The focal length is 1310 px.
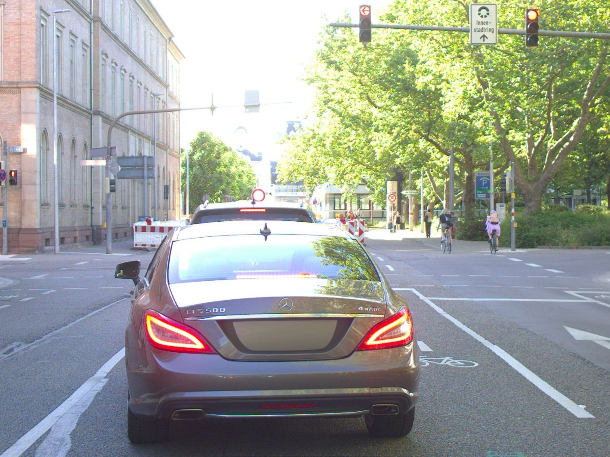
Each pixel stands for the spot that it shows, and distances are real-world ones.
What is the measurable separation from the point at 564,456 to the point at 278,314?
2.12 meters

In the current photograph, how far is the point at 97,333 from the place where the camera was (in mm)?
16561

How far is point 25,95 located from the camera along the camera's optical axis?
46218 millimetres

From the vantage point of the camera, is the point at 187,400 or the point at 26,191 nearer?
the point at 187,400

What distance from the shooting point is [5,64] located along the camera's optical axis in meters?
46.8

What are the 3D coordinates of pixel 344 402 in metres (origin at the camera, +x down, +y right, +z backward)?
(0.99, 0.23, -7.50)

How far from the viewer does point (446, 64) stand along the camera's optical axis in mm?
58163

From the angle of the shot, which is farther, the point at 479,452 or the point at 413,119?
the point at 413,119

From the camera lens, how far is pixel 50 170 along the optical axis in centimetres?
4637

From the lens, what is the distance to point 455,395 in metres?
10.8

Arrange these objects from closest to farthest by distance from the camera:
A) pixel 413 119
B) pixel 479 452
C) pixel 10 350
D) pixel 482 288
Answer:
pixel 479 452
pixel 10 350
pixel 482 288
pixel 413 119

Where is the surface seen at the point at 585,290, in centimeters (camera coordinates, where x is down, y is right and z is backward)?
(122, 558, -2602)

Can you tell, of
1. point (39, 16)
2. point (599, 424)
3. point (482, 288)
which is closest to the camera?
point (599, 424)

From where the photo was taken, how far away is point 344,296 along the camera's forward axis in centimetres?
764

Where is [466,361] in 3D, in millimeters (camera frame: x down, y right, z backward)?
(1337, 1625, -13193)

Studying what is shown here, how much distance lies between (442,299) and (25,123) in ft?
89.3

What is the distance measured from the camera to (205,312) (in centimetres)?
752

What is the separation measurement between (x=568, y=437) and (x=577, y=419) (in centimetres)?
74

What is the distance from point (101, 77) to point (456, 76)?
618 inches

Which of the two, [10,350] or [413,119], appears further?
[413,119]

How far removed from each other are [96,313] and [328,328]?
1277 cm

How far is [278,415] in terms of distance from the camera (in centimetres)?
751

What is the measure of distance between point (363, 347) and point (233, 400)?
32.2 inches
